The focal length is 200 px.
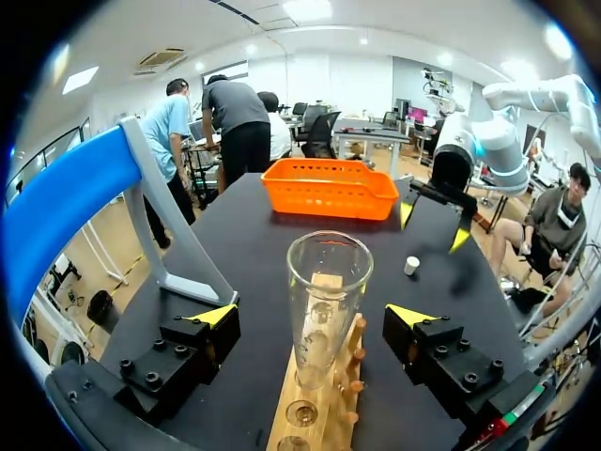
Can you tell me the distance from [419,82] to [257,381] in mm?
5928

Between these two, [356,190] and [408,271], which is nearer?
[408,271]

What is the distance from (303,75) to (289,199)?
5.109 m

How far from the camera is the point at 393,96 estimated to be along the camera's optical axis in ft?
12.509

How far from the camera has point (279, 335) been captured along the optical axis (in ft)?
0.753

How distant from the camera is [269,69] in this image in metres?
3.758

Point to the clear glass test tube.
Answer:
(324, 301)

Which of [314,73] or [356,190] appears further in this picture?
[314,73]

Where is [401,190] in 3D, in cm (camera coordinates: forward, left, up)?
(55.3, -27.7, 13.6)

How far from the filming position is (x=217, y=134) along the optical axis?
1803mm

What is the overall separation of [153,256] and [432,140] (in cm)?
474.4

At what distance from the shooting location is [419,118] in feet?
12.472

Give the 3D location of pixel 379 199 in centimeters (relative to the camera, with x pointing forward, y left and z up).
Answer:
(38.2, -14.1, 7.1)

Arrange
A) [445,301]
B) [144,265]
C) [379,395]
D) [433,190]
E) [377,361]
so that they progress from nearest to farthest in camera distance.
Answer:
[379,395] → [377,361] → [445,301] → [433,190] → [144,265]

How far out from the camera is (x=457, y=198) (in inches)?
10.55

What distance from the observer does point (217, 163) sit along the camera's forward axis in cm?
250.5

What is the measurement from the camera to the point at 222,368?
18.7 centimetres

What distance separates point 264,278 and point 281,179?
200 mm
